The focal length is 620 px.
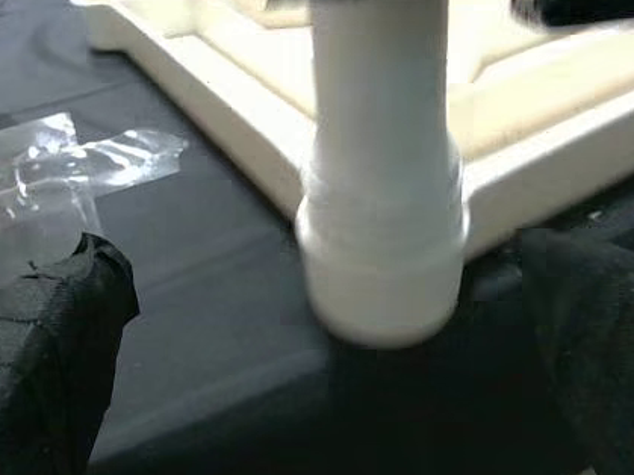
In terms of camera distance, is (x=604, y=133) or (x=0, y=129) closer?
(x=604, y=133)

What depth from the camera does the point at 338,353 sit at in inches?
8.69

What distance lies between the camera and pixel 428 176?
0.177 m

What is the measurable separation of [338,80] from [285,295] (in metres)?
0.103

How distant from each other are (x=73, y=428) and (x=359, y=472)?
175mm

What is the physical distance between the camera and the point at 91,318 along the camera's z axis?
8.4cm

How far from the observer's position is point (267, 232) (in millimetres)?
270

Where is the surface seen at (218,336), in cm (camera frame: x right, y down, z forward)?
(-3.6, 3.6, 22.5)

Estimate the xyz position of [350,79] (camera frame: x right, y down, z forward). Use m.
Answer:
(0.008, -0.040, 0.157)

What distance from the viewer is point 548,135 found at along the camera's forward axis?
0.244 m

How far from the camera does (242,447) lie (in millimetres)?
209

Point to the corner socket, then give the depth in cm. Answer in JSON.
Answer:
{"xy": [382, 250], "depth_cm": 18.9}

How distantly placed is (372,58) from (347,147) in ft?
0.096

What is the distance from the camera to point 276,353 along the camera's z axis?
0.219 metres

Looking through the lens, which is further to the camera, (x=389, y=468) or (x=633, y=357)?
(x=389, y=468)

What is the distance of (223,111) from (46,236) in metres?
0.104

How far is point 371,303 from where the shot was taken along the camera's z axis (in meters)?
0.205

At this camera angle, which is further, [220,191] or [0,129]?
[0,129]
